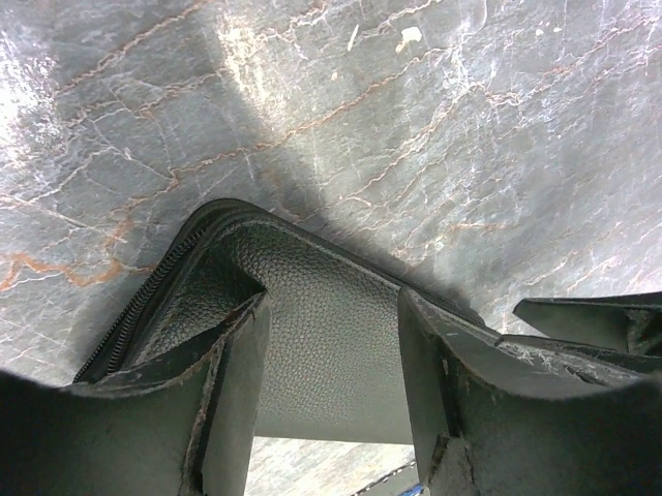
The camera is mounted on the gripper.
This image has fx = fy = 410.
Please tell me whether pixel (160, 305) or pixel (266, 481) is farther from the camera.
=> Pixel (266, 481)
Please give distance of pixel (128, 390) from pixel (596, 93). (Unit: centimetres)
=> About 24.0 cm
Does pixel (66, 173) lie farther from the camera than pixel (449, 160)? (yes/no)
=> No
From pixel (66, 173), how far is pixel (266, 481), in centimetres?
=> About 23.5 cm
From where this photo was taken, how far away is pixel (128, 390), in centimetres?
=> About 6.4 cm
